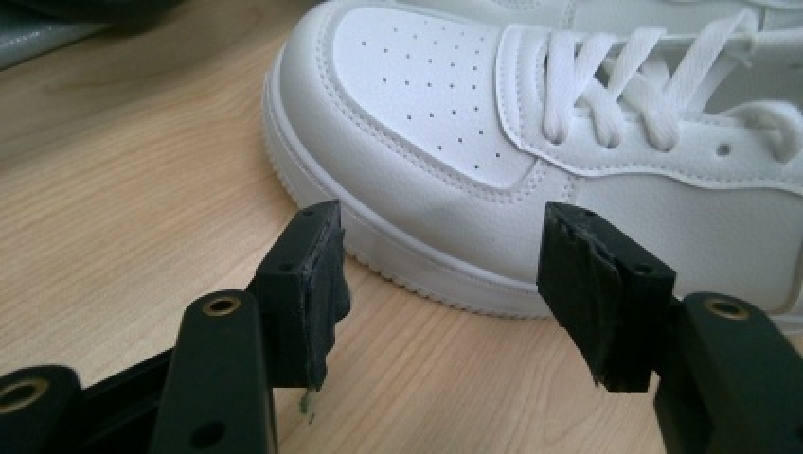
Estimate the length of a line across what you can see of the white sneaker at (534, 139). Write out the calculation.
Real size ≈ 10.4 cm
Opposite edges: (530, 315), (538, 29)
Apparent size = sqrt((538 - 530)^2 + (315 - 29)^2) = 286 px
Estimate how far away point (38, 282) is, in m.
0.126
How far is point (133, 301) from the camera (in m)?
0.131
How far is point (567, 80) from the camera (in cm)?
12.7
